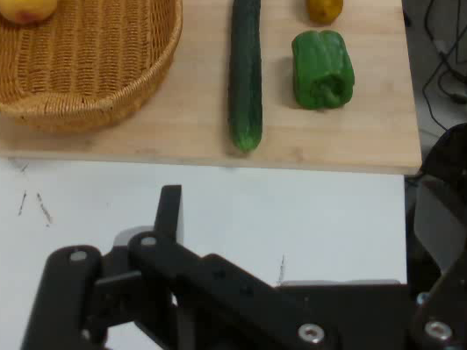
If this image were rotated 180 degrees, on which side of the green pepper near (323,73) would the cucumber be, left or right? Return JSON.
=> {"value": "right"}
Compared with the right side of the image, does the left side show less or more of the green pepper near (323,73)? Return JSON.
=> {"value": "less"}
